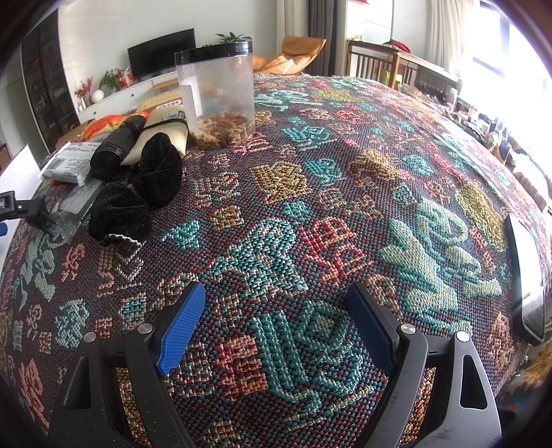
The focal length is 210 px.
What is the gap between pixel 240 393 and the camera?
84mm

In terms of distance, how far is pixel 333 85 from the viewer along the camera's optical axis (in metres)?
0.45

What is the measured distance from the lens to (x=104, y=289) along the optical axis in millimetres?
119

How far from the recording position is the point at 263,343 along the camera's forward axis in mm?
102

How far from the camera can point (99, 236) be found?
0.12 metres

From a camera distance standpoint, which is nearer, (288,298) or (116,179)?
(288,298)

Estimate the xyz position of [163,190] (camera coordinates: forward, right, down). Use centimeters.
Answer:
(16.1, -9.2, -3.2)

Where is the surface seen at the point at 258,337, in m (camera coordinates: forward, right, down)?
(0.104, -0.008, 0.058)

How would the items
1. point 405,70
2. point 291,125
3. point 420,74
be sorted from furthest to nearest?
1. point 420,74
2. point 405,70
3. point 291,125

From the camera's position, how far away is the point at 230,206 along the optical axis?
0.17m

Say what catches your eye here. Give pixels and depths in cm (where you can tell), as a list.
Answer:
- black velvet cloth (145, 193): 15.3 cm
- phone (524, 276)
- black roll (114, 148): 17.1 cm
- clear jar (217, 93)

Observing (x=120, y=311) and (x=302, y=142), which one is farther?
(x=302, y=142)

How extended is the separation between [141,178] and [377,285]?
0.19 metres

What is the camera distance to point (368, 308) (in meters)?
0.09

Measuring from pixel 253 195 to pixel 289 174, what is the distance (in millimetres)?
42

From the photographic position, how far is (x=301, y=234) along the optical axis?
0.486 ft

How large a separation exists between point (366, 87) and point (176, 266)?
2.051ft

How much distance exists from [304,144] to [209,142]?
0.11m
